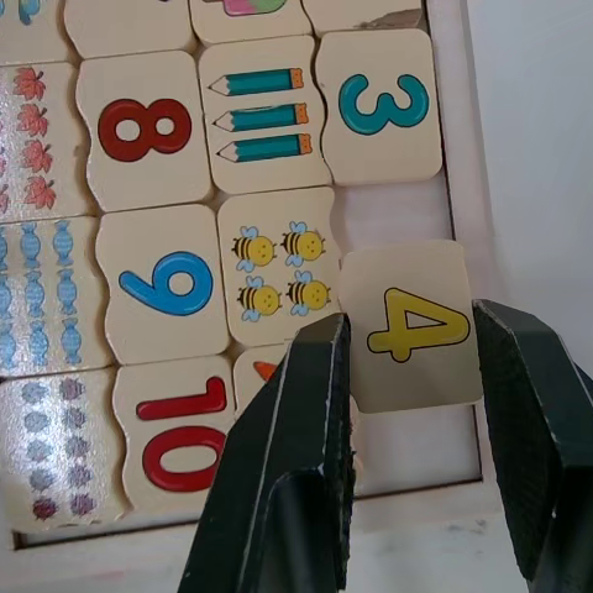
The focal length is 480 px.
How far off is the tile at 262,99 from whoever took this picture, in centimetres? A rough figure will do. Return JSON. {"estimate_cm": 11}
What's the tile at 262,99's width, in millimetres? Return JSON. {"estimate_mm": 28}
